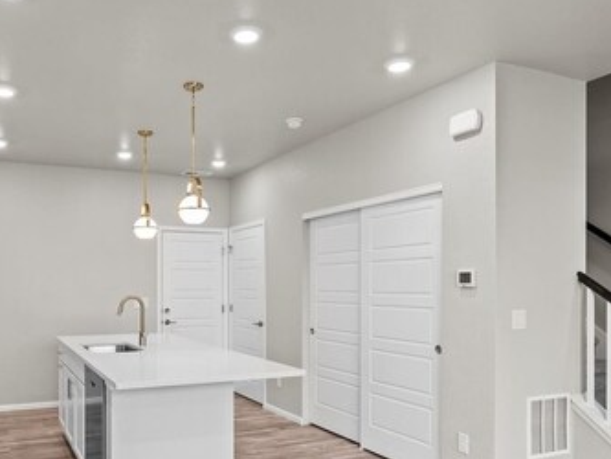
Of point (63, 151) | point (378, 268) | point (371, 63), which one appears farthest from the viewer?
point (63, 151)

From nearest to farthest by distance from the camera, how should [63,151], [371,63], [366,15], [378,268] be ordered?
[366,15]
[371,63]
[378,268]
[63,151]

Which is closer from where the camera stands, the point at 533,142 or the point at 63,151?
the point at 533,142

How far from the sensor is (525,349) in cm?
376

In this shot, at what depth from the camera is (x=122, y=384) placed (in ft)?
8.49

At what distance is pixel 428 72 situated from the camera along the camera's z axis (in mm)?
3921

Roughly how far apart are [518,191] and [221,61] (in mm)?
2029

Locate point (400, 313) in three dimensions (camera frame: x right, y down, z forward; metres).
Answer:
(0.70, 0.65, 4.37)

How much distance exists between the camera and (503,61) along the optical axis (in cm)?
381

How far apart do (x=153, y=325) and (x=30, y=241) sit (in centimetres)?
171

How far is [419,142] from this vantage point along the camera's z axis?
4.29 meters

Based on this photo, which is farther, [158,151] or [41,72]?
[158,151]

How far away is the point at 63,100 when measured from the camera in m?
4.05

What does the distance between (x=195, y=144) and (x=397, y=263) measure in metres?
2.28

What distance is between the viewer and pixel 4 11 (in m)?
2.76

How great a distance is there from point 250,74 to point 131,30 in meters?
0.93

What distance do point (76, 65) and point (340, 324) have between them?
9.91 feet

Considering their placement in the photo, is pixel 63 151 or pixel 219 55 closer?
pixel 219 55

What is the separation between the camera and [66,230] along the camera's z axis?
6.04 meters

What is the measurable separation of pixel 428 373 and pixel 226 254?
140 inches

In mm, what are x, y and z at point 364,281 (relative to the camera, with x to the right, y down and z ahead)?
(465, 447, 4769)

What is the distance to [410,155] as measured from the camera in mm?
4367

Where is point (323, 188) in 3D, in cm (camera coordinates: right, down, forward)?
(14, -36, 530)
